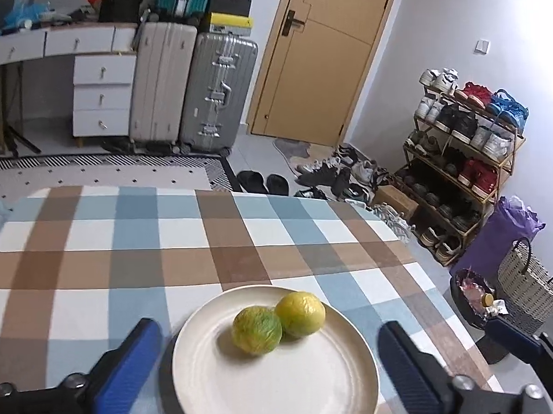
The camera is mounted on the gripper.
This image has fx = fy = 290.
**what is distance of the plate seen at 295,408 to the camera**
231 mm.

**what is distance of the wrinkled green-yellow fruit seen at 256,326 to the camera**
244 mm.

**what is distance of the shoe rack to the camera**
1113 mm.

